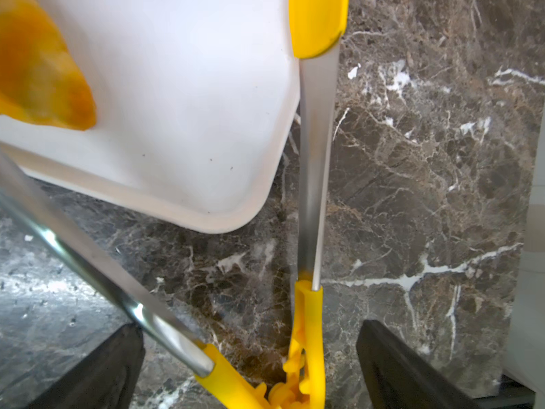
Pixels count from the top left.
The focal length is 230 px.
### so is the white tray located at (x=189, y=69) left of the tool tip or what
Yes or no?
yes

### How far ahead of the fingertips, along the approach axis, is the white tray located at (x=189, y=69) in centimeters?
9.3

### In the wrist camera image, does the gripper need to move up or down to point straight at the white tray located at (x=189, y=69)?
up

